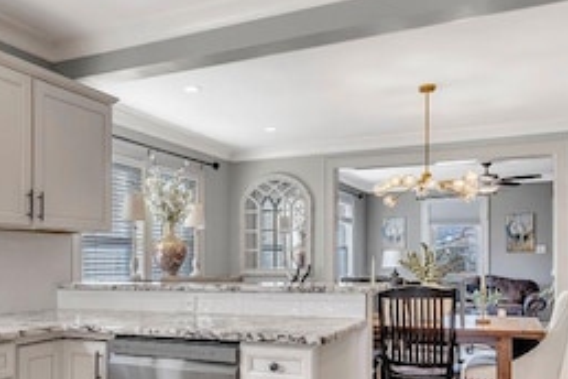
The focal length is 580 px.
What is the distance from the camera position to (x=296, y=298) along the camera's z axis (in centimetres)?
290

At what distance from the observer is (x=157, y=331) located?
7.71ft

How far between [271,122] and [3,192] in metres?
3.37

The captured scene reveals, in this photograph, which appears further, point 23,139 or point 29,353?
point 23,139

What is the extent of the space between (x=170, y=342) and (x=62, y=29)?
6.86 feet

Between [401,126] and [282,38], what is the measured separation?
3292 millimetres

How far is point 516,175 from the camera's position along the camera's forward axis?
9591 mm

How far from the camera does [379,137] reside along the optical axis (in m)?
6.52

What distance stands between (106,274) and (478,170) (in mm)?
6137

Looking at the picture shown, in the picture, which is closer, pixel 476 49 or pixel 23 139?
pixel 23 139

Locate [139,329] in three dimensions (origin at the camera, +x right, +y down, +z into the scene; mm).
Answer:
(-634, 616, 2410)

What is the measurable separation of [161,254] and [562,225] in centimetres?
402

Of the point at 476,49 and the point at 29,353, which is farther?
the point at 476,49

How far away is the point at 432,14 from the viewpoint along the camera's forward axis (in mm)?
2837

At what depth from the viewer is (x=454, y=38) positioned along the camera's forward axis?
380cm

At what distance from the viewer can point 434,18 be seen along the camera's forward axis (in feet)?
9.44

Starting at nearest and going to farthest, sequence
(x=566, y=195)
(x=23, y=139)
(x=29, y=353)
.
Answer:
1. (x=29, y=353)
2. (x=23, y=139)
3. (x=566, y=195)

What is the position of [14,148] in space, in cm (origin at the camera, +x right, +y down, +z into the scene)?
(-137, -19, 287)

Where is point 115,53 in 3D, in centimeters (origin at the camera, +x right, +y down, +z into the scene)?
(-101, -77, 348)

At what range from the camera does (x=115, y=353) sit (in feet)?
8.00

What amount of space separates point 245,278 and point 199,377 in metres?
4.70

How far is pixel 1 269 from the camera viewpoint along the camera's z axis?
312cm

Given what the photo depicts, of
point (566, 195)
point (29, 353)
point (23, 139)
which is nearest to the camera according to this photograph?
point (29, 353)
